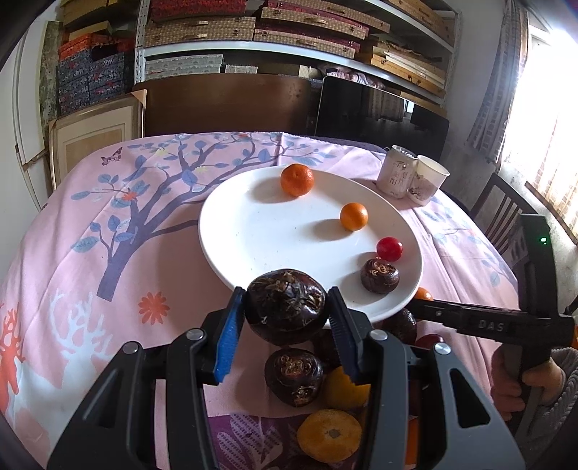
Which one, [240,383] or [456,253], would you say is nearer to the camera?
[240,383]

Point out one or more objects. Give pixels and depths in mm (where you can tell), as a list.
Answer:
- white plate (260, 231): 254 mm
- tangerine (296, 179): 294 mm
- dark brown water chestnut (287, 307)
- wooden chair (502, 213)
- cherry tomato (389, 249): 232 mm

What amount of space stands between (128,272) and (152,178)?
193mm

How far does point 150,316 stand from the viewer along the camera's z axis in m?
0.162

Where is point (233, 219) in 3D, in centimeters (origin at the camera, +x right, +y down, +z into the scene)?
(-6.1, -2.1, 25.4)

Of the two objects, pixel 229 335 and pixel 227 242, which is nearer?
pixel 229 335

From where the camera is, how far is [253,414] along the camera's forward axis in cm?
12.3

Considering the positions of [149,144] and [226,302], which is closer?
[226,302]

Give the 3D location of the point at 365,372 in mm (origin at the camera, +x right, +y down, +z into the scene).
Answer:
(27, 45, 62)

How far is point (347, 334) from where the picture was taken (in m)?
0.080

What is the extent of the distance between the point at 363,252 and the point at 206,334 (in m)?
0.218

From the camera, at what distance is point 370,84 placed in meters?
1.038

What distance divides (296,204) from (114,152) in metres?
0.447

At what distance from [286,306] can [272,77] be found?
1.107 meters

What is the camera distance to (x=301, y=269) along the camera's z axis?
223 mm

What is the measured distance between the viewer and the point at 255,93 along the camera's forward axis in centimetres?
89.8

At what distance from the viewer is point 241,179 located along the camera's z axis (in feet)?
0.942

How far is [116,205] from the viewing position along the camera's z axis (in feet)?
0.839
